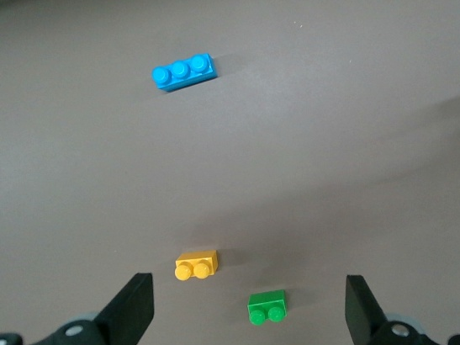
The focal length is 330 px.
Suppose a light puff of air blows the blue three-stud brick near (195, 70) slightly toward the camera's right. Do the blue three-stud brick near (195, 70) and the green two-stud brick near (266, 305) end up further apart or closer together? closer together
If y coordinates were measured upward from the bottom edge of the photo, which of the blue three-stud brick near (195, 70) or the green two-stud brick near (266, 305) would have the smaller y? the green two-stud brick
Turned upside down, would this picture show the small orange-yellow plastic block near (200, 264) on the gripper's right? yes
Which is horizontally closer to the image's left edge, the green two-stud brick near (266, 305) or the blue three-stud brick near (195, 70)? the blue three-stud brick
